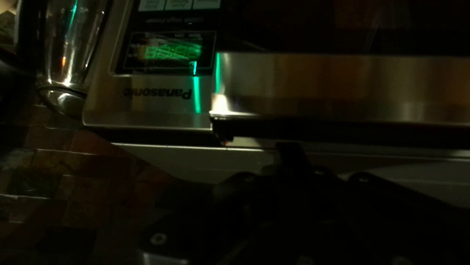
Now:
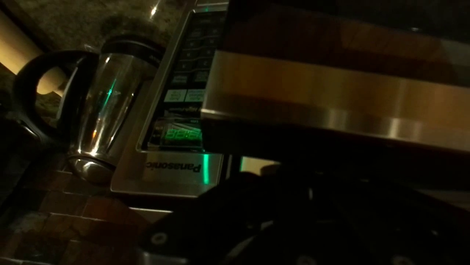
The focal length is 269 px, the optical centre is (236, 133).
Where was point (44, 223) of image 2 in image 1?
[32, 159]
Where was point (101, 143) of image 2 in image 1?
[74, 71]
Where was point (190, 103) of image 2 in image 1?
[172, 12]
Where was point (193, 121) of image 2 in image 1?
[178, 35]
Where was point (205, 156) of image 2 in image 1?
[196, 79]
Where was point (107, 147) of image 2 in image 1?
[82, 76]
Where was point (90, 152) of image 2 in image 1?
[63, 82]
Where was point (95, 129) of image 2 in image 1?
[64, 55]
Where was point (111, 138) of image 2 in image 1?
[85, 65]
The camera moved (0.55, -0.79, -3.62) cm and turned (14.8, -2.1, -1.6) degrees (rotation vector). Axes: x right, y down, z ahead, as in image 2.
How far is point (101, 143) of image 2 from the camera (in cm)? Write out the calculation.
Match in image 1: (74, 71)
Lens distortion: small
With the camera's turn undone = (74, 71) rotated by (-14.8, 2.1, 1.6) degrees = (92, 138)
Parallax in x = 92 - 101 = -9 px, too small to triangulate
Depth by eye ≈ 40.4 cm
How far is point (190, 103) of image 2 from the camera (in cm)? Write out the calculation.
Match in image 1: (172, 12)
Lens distortion: small
With the camera's turn undone = (172, 12) rotated by (-14.8, 2.1, 1.6) degrees = (189, 88)
Parallax in y = 88 - 103 = -15 px
Pixels from centre = 88 - 133 = -45 px
Depth = (focal length * move down - pixels from centre * move ahead) / parallax = (269 * (-0.79) - (-45) * (-3.62)) / (-15) = (-212.51 - 162.9) / (-15) = -375.41 / (-15) = 25.0 cm
